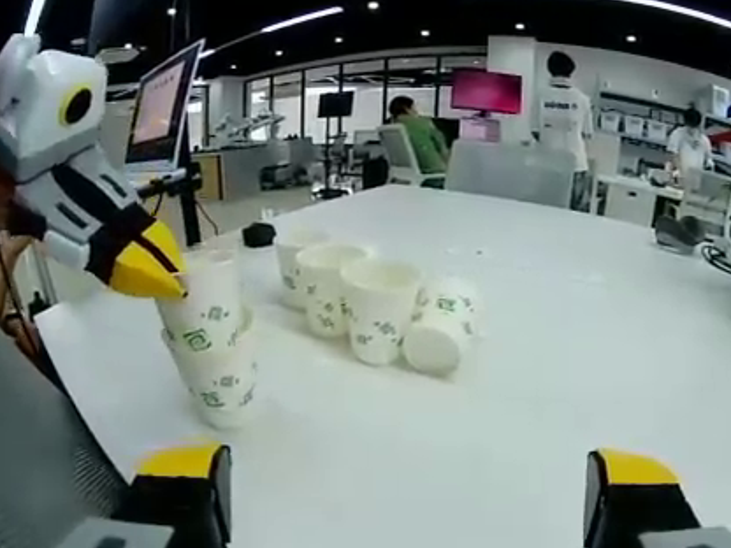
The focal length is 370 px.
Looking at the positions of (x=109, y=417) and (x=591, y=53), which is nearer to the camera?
(x=109, y=417)

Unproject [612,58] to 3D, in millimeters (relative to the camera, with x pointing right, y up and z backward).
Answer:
(3140, 2868, -3445)

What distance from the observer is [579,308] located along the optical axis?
0.44m

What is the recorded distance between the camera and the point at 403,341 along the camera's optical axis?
33.2 centimetres

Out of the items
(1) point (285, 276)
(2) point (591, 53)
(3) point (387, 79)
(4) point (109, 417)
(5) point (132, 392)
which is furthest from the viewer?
(3) point (387, 79)

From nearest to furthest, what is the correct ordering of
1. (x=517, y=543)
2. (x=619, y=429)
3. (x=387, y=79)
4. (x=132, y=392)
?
(x=517, y=543) < (x=619, y=429) < (x=132, y=392) < (x=387, y=79)

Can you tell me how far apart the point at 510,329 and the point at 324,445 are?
0.26 m

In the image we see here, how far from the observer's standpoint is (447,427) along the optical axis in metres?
0.27

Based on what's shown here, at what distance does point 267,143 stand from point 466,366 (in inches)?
213.09

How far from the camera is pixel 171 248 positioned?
0.714 feet

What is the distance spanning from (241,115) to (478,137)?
168.16 inches

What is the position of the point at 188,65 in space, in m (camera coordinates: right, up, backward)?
(-0.331, 0.373, -0.542)

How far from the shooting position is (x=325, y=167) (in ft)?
16.64

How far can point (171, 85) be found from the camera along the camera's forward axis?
1.922 feet

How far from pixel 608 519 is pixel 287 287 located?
425 millimetres

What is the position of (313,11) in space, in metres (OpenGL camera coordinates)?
(-0.717, 3.173, -3.656)

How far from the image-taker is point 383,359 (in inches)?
13.61

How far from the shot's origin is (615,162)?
2372 mm

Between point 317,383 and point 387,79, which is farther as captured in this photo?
point 387,79

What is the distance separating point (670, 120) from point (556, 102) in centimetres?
310.3

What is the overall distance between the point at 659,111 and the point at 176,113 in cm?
523.7

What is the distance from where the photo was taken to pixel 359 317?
329mm

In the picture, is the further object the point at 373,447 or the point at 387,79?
the point at 387,79
